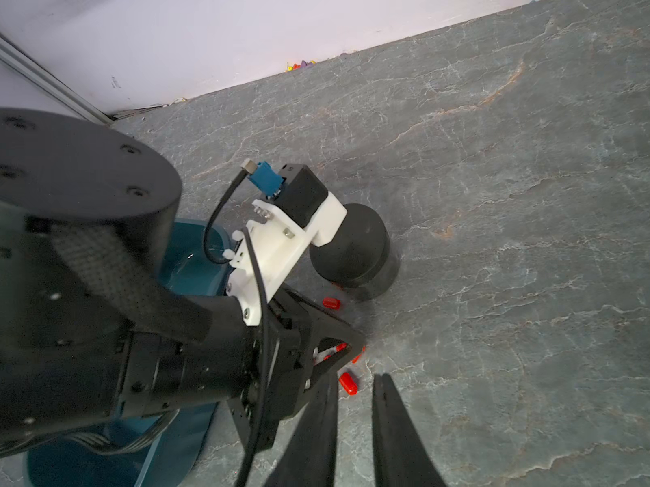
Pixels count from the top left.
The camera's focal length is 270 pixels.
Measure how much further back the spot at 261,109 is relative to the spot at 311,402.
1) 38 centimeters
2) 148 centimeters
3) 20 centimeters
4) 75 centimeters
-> 1
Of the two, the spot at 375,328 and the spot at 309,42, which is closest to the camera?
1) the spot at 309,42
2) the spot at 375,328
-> 2
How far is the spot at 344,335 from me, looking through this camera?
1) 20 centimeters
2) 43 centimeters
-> 1
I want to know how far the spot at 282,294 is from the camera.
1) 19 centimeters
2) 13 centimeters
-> 1
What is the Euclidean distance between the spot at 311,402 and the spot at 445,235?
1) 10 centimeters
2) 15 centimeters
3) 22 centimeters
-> 3
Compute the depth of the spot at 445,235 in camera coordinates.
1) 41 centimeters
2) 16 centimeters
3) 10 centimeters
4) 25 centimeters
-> 4
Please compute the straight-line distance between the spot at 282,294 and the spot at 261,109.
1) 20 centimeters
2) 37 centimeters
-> 2
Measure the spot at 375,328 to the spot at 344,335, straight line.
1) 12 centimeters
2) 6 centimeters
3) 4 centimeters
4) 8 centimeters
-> 2
